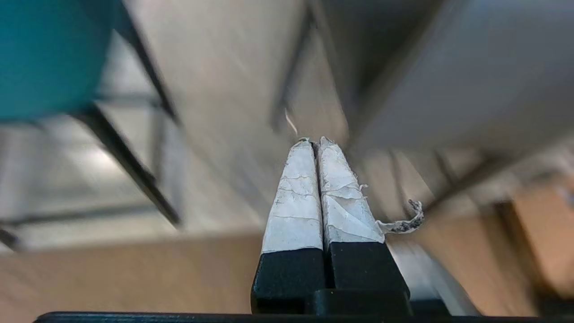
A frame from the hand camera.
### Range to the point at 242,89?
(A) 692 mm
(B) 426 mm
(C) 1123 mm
(C)

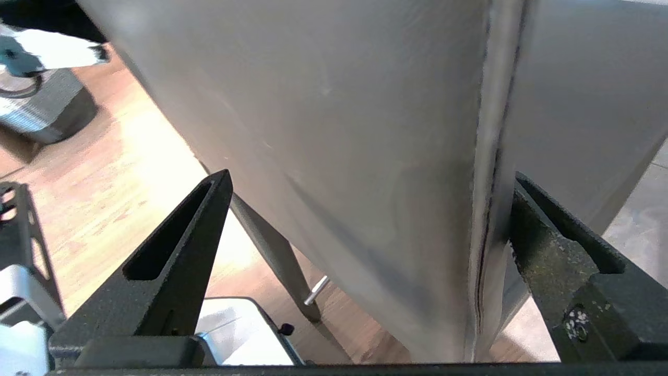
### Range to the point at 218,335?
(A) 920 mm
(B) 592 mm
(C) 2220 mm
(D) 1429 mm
(B)

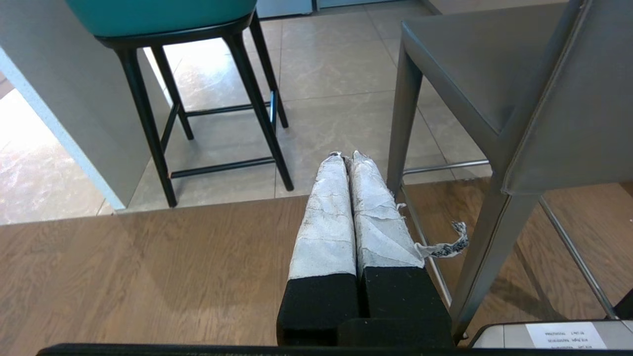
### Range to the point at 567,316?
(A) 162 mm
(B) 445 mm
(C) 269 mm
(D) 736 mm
(D)

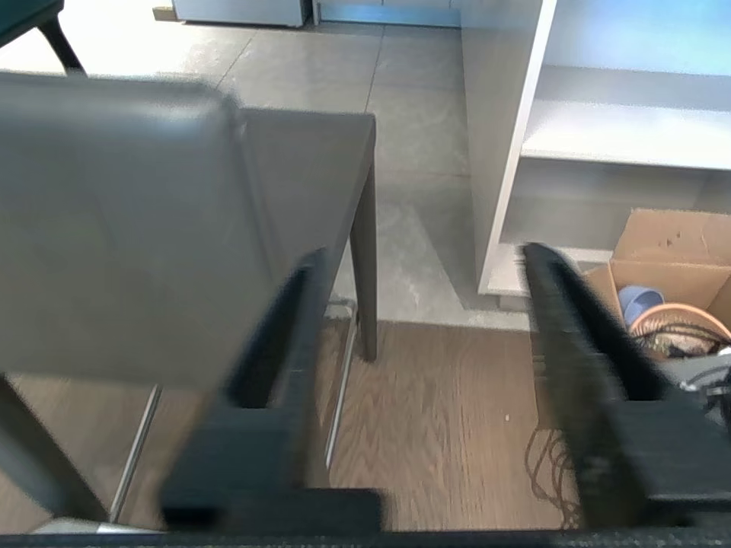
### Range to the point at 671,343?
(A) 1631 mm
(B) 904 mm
(B)

